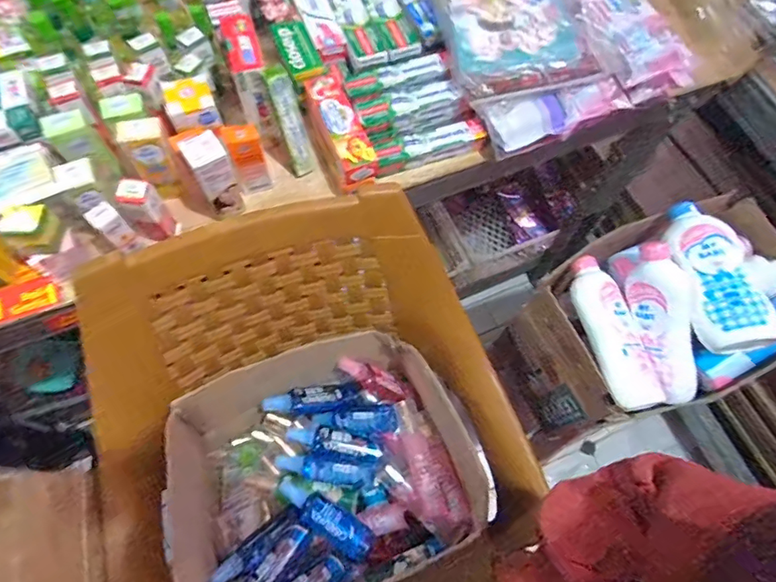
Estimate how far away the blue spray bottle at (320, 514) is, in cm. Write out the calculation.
Opposite edges: (280, 481), (369, 552)
Real size ≈ 15.7 cm
Apparent size = sqrt((369 - 280)^2 + (552 - 481)^2) = 114 px
Focal length ≈ 480 px
Distance from the camera = focal length * real size / apparent size = 480 * 15.7 / 114 = 66.1 cm
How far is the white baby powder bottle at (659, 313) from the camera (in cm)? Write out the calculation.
Opposite edges: (639, 246), (696, 394)
Real size ≈ 21.4 cm
Apparent size = sqrt((696 - 639)^2 + (394 - 246)^2) = 159 px
Distance from the camera = focal length * real size / apparent size = 480 * 21.4 / 159 = 64.6 cm
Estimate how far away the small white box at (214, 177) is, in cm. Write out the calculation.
Opposite edges: (192, 134), (239, 212)
Real size ≈ 10.9 cm
Apparent size = sqrt((239 - 192)^2 + (212 - 134)^2) = 91 px
Distance from the camera = focal length * real size / apparent size = 480 * 10.9 / 91 = 57.5 cm
